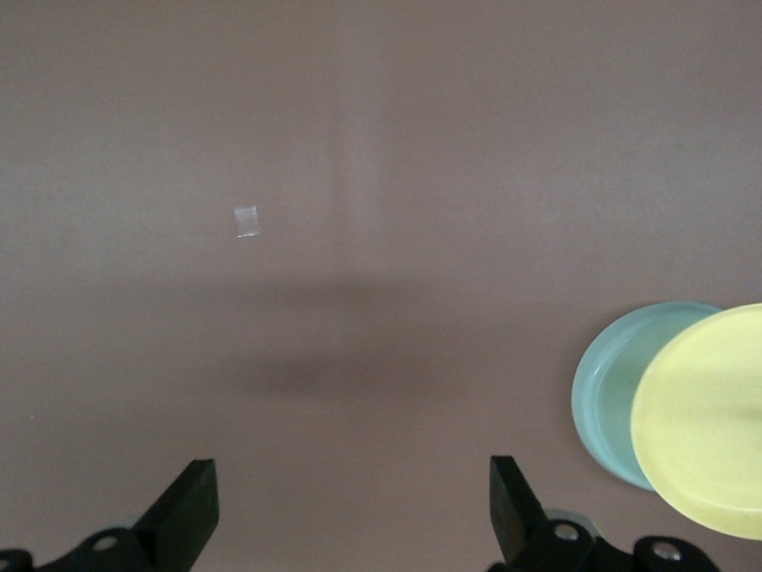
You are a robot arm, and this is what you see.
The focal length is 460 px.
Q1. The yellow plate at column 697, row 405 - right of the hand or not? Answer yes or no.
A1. Yes.

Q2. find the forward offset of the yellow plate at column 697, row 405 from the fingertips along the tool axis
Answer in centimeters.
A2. The yellow plate at column 697, row 405 is 16 centimeters ahead.

